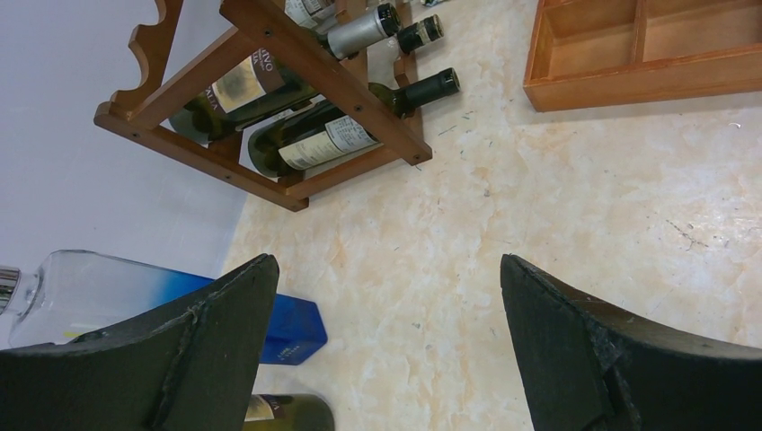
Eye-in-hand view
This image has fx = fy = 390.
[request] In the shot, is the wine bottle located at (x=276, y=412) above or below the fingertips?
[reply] below
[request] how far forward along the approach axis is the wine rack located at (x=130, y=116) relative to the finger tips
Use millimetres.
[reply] 235 mm
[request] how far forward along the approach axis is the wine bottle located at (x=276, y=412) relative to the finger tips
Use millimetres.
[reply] 11 mm
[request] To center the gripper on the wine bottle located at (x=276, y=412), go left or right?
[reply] left
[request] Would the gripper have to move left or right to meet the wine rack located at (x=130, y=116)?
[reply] left
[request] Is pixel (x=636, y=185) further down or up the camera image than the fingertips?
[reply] up
